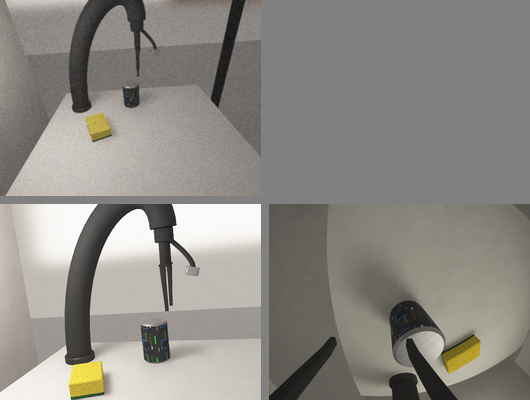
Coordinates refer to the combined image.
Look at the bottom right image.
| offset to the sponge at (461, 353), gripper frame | right 8 inches, down 5 inches, forward 4 inches |
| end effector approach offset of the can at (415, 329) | 1 inch |
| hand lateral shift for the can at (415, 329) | right 2 inches |
